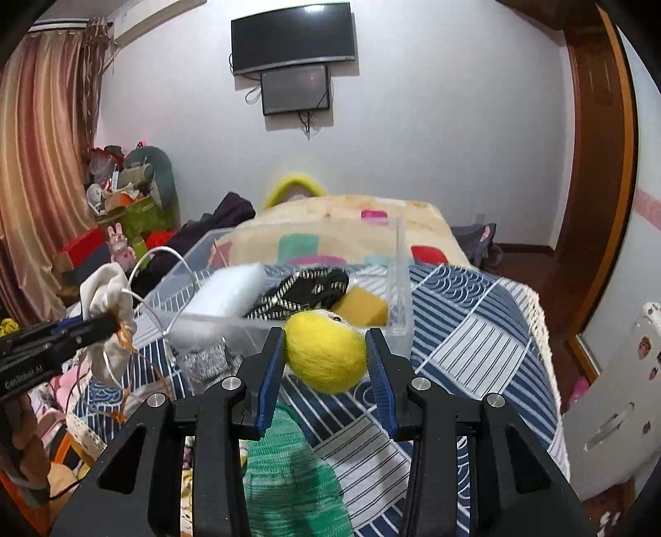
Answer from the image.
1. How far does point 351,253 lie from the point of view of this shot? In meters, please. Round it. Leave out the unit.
0.31
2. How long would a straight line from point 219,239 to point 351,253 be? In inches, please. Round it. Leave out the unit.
7
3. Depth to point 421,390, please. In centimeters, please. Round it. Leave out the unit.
7
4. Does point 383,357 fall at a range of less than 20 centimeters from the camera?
Yep
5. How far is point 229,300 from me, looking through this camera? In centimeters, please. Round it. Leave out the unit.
25
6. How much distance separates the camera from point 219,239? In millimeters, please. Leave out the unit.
326
